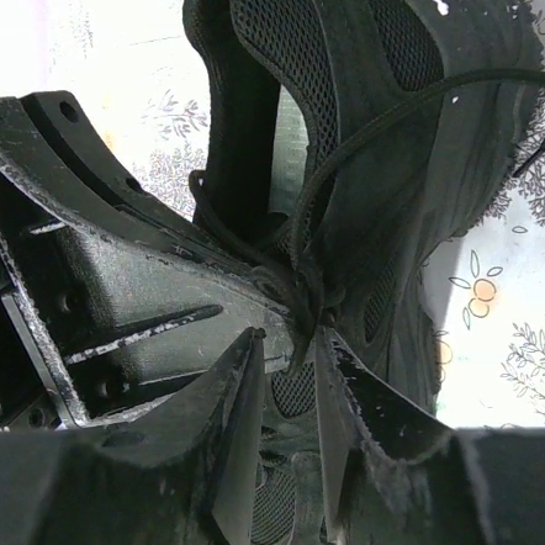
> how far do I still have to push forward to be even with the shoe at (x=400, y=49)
About 6.6 cm.
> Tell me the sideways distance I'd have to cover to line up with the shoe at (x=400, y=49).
Right by 3.2 cm.
